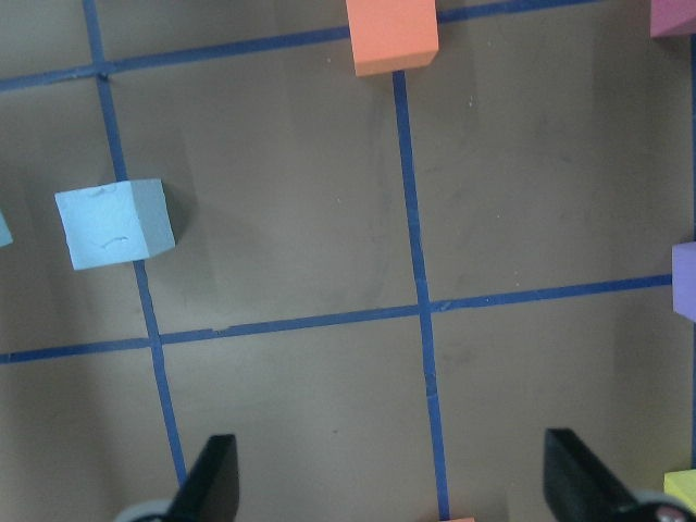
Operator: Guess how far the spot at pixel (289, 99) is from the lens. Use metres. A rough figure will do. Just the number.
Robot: 0.42
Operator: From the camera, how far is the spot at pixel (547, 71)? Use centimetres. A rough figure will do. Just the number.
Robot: 41
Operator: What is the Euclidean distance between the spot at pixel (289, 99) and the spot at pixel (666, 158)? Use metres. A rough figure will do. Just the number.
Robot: 0.31
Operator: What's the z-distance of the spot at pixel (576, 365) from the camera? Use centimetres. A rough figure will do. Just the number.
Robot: 45
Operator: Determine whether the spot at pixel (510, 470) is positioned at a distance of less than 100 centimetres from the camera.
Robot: yes
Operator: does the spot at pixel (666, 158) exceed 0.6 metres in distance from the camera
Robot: no
